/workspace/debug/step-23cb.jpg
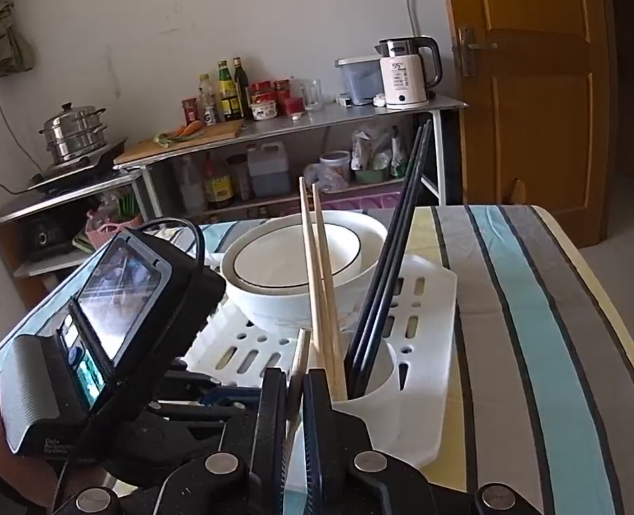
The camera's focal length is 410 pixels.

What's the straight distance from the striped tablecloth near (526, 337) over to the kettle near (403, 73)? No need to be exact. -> 111 cm
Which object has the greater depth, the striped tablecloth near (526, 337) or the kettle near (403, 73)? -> The kettle
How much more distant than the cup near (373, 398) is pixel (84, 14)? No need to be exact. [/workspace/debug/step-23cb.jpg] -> 114 cm
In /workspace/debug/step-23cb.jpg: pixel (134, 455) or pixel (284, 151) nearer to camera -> Pixel (134, 455)
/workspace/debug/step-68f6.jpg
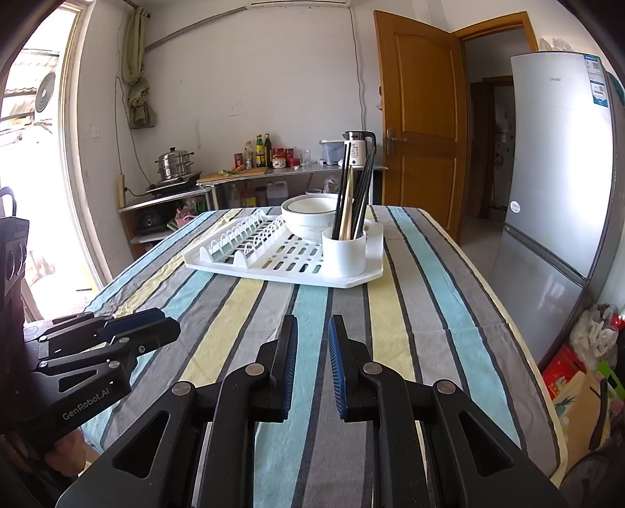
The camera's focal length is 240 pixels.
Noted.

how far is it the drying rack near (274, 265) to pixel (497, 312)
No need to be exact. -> 38 cm
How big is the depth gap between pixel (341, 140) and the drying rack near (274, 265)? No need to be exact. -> 110 cm
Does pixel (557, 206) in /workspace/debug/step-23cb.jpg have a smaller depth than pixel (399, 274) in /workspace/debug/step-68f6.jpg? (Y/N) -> N
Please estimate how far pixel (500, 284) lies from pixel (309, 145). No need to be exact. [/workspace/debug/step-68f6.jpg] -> 158 cm
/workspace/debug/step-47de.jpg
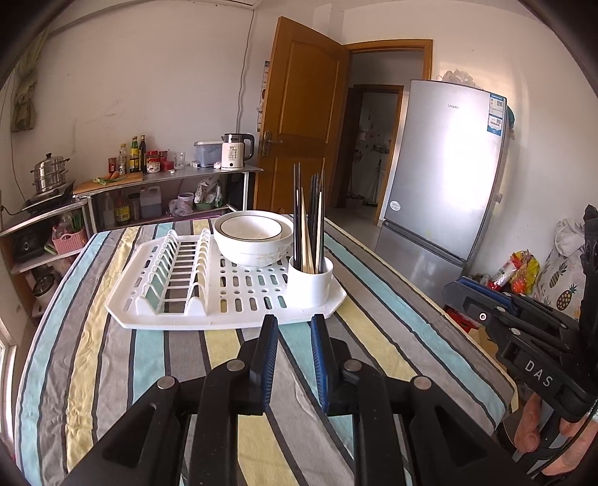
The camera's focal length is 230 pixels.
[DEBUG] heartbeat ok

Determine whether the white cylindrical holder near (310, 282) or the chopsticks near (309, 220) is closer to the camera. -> The white cylindrical holder
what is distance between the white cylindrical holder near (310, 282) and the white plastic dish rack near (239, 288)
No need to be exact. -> 13 cm
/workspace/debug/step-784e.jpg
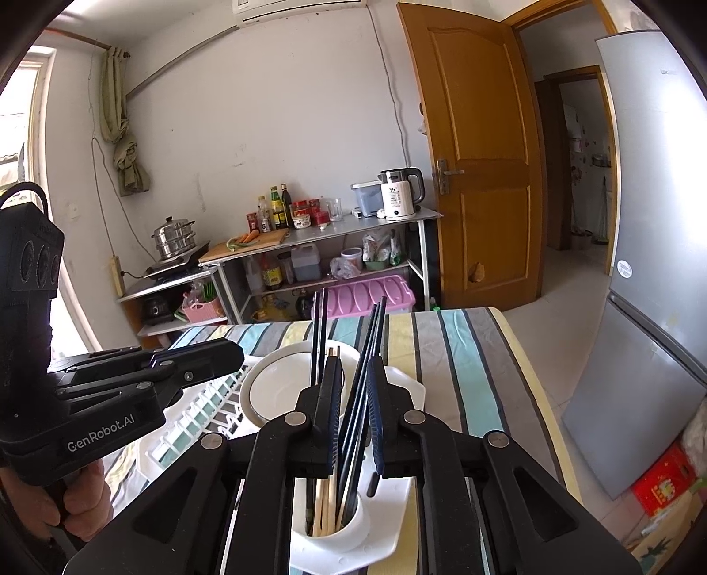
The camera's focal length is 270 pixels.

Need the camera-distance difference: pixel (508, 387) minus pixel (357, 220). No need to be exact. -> -106 cm
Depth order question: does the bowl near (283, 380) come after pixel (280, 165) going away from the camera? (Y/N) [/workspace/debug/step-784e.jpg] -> N
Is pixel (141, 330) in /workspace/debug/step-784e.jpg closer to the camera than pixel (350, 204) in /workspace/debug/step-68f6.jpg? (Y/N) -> N
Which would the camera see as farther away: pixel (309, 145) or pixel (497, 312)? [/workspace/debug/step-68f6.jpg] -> Pixel (309, 145)
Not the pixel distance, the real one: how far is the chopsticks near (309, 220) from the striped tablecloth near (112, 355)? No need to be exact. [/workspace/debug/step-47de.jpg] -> 37 cm
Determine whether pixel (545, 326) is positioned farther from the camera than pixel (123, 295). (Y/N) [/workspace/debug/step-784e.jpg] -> Y
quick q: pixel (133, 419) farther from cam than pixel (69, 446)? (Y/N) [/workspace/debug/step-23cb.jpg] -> Y
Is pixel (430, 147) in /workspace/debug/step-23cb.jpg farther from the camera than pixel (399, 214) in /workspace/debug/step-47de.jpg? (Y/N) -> Y
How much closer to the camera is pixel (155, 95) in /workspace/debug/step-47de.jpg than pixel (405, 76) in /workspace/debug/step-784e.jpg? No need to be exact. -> 21 cm
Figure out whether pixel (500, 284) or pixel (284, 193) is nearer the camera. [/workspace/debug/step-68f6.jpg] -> Pixel (500, 284)
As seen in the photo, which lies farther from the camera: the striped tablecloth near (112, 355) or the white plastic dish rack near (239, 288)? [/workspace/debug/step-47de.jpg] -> The white plastic dish rack
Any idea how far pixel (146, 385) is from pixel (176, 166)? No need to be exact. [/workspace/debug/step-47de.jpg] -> 155 cm
